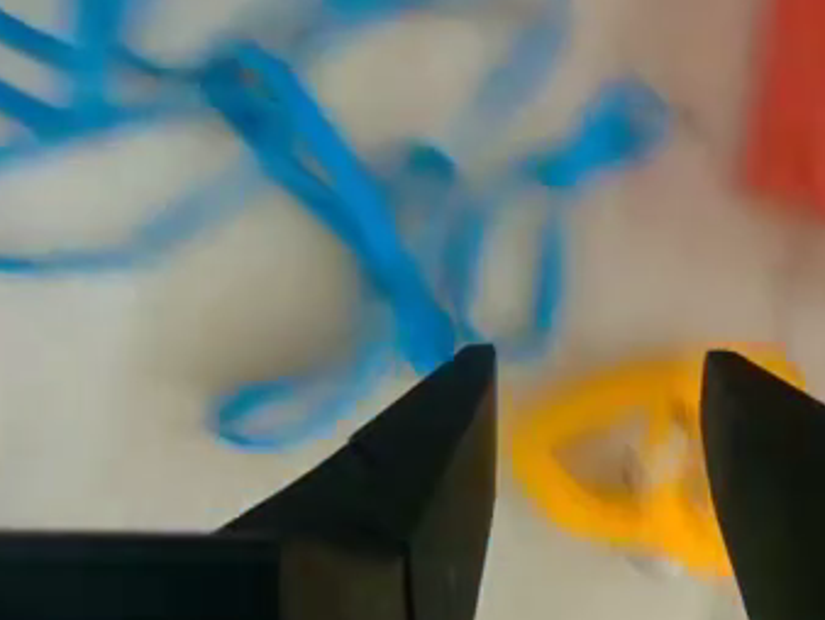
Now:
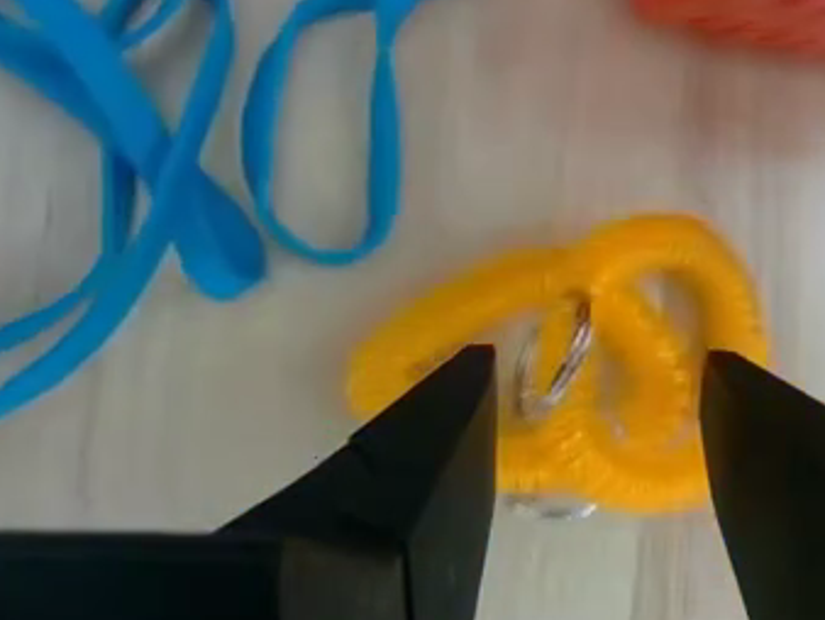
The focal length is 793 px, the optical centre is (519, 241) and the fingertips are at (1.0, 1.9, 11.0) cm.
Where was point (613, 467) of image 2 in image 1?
[695, 538]
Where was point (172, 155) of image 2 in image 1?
[406, 274]
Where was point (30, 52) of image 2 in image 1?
[329, 203]
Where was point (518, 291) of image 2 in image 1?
[637, 388]
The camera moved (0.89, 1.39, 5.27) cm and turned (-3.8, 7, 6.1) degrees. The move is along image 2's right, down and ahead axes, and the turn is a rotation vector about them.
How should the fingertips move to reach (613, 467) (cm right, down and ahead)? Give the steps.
Same point in image 1: (695, 538)
Lens distortion: small
Without the rotation = (695, 538) rotated by (3.8, -7, -6.1) degrees = (619, 460)
Disparity in y = 460 - 467 = -7 px, too small to triangulate
Estimated depth ≈ 13.9 cm
Right of the camera = (x - centre x) * depth / focal length = (613 - 519) * 13.9 / 793 = 1.6 cm
Down from the camera = (y - centre y) * depth / focal length = (467 - 241) * 13.9 / 793 = 4.0 cm
Offset = (right, down, depth) - fingertips = (1.6, 4.0, 13.9) - (1.0, 1.9, 11.0) = (0.6, 2.1, 2.9) cm
Is that point where the fingertips would close? no
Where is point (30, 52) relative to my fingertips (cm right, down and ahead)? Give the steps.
Same point in image 1: (329, 203)
Lens distortion: small
Without the rotation = (329, 203) rotated by (3.8, -7, -6.1) degrees = (216, 174)
Disparity in x = 216 - 30 = 186 px
Pixels from centre = 216 - 519 = -303 px
Depth = (focal length * move right - pixels from centre * move ahead) / disparity = (793 * 0.89 - (-303) * 5.27) / 186 = (705.77 - (-1596.81)) / 186 = 2302.58 / 186 = 12.4 cm
Right of the camera = (x - centre x) * depth / focal length = (30 - 519) * 12.4 / 793 = -7.6 cm
Down from the camera = (y - centre y) * depth / focal length = (52 - 241) * 12.4 / 793 = -3.0 cm
Offset = (right, down, depth) - fingertips = (-7.6, -3.0, 12.4) - (1.0, 1.9, 11.0) = (-8.6, -4.9, 1.4) cm
Is that point where the fingertips would close? no
